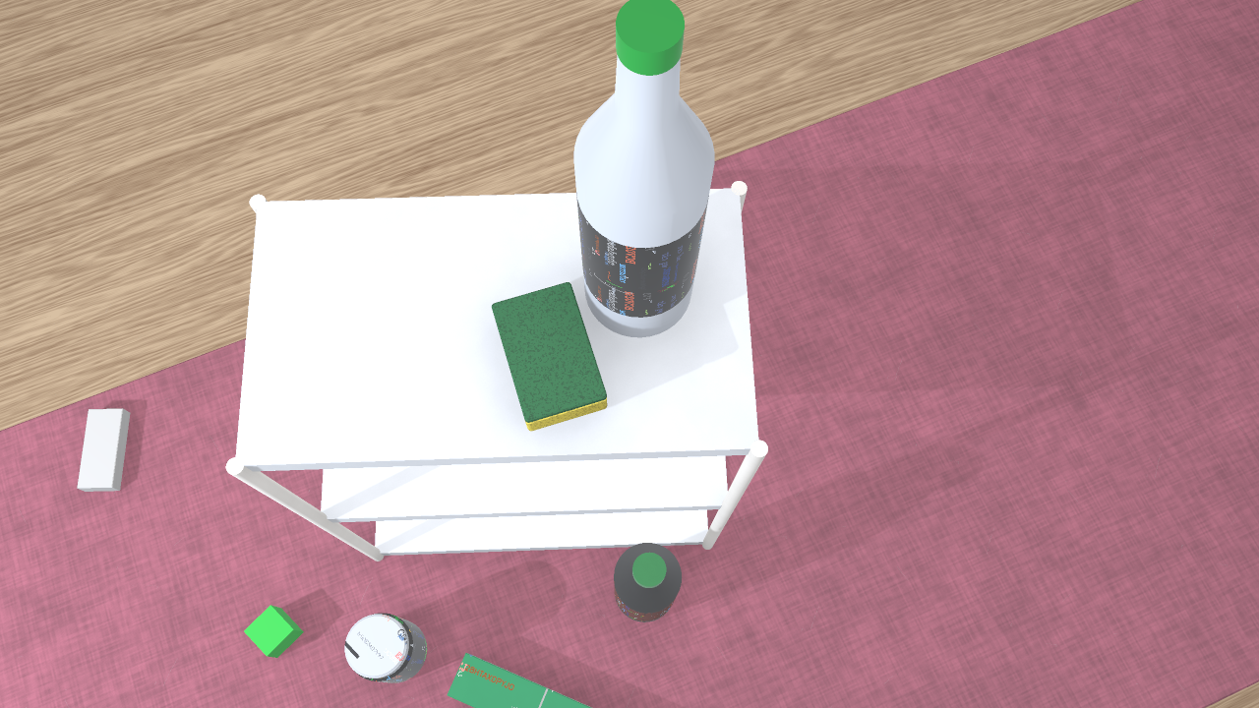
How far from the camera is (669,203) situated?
1.788ft

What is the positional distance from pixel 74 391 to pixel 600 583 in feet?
4.423

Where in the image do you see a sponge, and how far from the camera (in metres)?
(550,356), 0.691 metres

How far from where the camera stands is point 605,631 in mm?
1087

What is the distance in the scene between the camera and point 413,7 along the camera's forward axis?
7.391 feet

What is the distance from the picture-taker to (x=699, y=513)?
110.9 cm

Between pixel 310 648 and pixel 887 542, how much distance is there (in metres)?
0.616

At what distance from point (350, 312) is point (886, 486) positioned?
649mm

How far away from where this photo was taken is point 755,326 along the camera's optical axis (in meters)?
1.196

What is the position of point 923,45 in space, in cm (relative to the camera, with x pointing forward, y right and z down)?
(223.3, 62.7, -65.9)

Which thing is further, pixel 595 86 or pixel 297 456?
pixel 595 86

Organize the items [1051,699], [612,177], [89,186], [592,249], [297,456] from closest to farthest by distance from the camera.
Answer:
[612,177]
[592,249]
[297,456]
[1051,699]
[89,186]

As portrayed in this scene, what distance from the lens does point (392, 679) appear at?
1.009m

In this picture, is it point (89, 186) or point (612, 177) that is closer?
point (612, 177)

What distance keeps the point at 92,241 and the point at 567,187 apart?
0.944 metres

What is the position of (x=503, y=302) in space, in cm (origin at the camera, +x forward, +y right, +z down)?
(70.3, -8.5, -3.5)

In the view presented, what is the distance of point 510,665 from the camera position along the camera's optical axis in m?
1.075

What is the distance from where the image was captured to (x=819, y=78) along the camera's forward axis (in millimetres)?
2205
